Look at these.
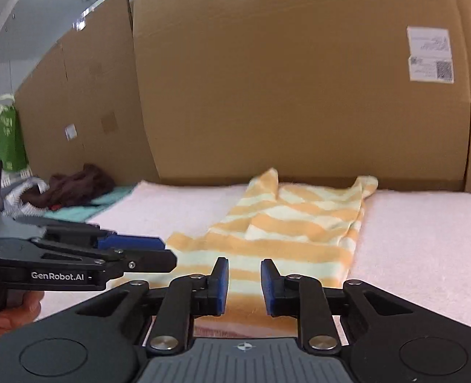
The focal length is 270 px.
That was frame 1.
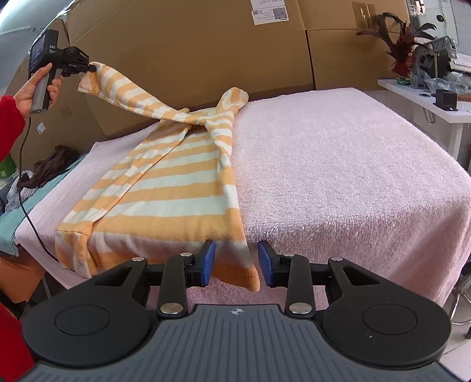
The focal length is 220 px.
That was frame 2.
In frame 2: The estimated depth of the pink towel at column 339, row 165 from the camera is 0.203 metres.
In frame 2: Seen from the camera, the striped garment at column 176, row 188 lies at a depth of 0.238 metres.
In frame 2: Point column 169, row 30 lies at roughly 0.413 metres from the camera.
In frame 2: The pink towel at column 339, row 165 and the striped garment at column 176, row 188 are 0.174 metres apart.
